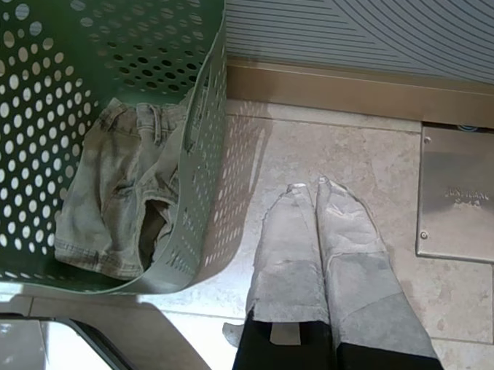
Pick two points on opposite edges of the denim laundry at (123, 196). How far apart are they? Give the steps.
Real size ≈ 26.5 cm
Endpoints: (98, 272), (154, 105)
Apparent size = √((154 - 98)² + (272 - 105)²) = 176 px
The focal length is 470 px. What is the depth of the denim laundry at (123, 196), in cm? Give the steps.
Distance from the camera = focal length · real size / apparent size = 470 · 26.5 / 176 = 70.8 cm
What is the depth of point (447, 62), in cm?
64.0
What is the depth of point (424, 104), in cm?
74.9
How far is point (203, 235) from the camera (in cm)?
75.0
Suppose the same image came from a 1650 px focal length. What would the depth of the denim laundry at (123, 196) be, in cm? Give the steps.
Distance from the camera = focal length · real size / apparent size = 1650 · 26.5 / 176 = 248.4 cm
